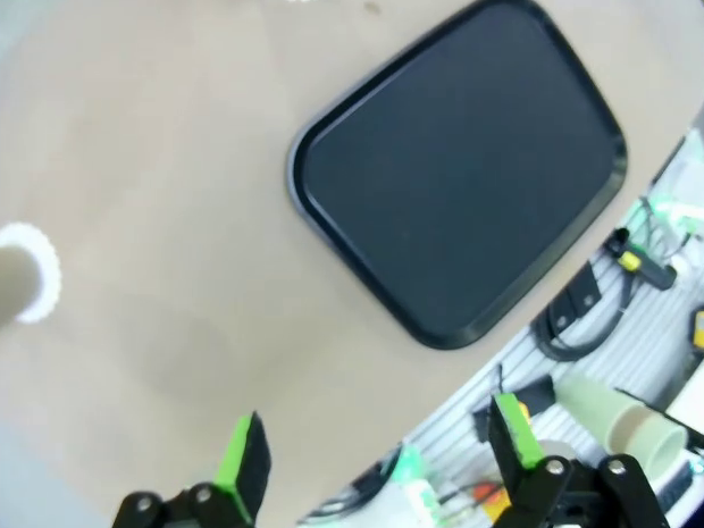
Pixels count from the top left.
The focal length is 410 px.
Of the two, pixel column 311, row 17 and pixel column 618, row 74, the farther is pixel column 618, row 74.
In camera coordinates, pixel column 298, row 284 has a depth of 372 millimeters.
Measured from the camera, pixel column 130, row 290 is 344 millimeters away.
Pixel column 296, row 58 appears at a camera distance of 336 millimeters.
